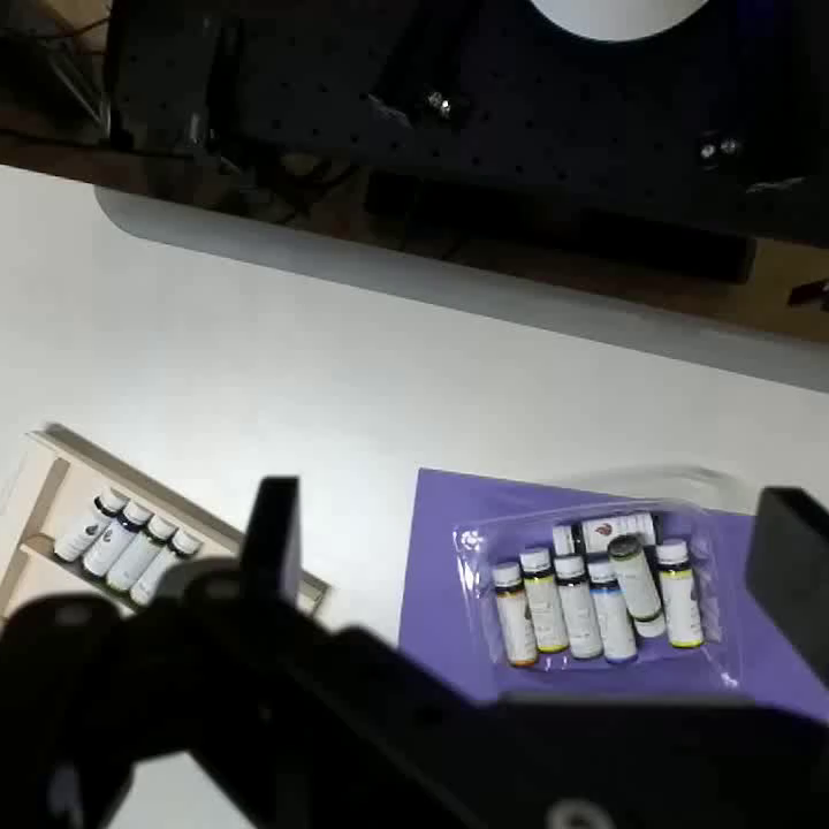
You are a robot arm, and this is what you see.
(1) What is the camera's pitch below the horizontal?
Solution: around 81 degrees
